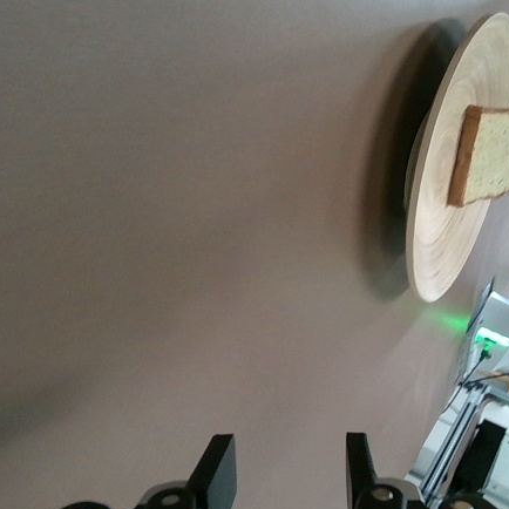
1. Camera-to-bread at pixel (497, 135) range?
about 48.9 cm
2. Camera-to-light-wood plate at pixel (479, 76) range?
about 45.1 cm
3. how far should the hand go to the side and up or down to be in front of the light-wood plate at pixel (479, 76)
right 16.8 cm, then up 24.6 cm
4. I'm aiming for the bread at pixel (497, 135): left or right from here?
right
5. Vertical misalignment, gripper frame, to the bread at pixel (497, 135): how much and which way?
up 19.6 cm
